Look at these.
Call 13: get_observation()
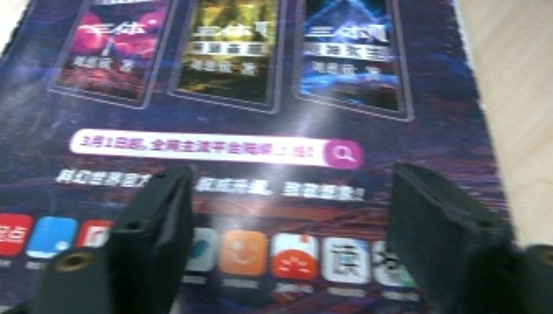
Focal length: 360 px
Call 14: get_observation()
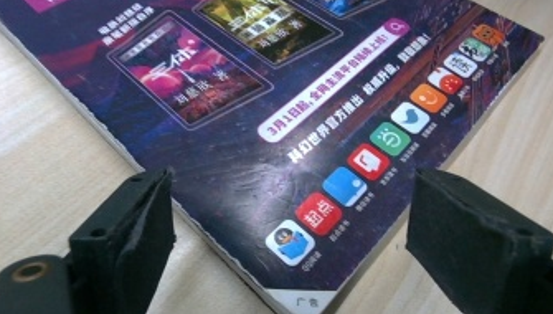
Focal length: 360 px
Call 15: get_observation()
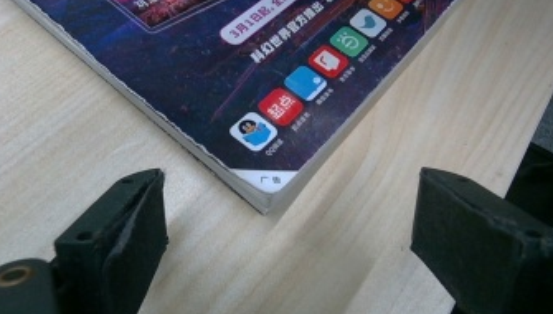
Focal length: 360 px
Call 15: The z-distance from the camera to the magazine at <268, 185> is 10.9cm.
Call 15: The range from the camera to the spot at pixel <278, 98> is 12.9cm.
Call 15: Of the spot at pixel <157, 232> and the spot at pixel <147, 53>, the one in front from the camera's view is the spot at pixel <157, 232>.
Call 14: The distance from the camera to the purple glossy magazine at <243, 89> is 14.9cm.
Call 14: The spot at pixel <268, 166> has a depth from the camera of 13.1cm.
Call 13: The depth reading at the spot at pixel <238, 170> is 12.0cm.
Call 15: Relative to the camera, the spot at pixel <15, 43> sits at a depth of 13.3cm.
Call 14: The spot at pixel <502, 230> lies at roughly 6.6cm from the camera.
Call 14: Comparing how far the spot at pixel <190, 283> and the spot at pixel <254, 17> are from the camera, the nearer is the spot at pixel <190, 283>.
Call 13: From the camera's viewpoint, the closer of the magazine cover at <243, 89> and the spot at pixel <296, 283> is the spot at pixel <296, 283>.
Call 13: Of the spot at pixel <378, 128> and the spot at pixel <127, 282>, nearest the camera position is the spot at pixel <127, 282>.
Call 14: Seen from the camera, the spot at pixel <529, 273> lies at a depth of 6.4cm.
